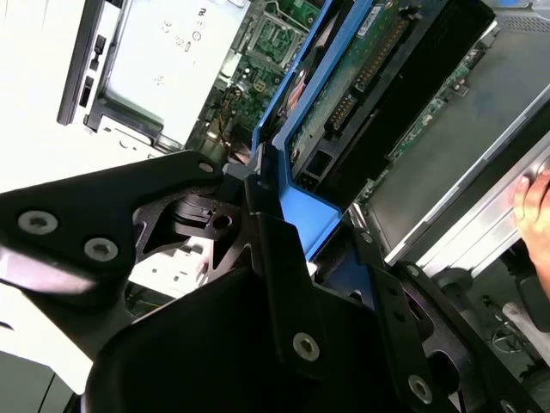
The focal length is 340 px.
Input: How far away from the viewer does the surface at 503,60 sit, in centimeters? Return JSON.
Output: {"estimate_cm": 35.8}
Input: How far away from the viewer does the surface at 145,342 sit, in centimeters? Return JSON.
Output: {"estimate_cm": 6.0}
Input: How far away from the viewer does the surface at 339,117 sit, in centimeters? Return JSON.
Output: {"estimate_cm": 12.4}
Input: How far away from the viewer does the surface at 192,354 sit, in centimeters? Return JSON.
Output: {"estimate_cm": 6.2}
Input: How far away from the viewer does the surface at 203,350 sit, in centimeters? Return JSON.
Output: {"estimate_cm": 6.4}
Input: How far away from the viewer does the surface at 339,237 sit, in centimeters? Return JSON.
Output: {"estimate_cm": 13.2}
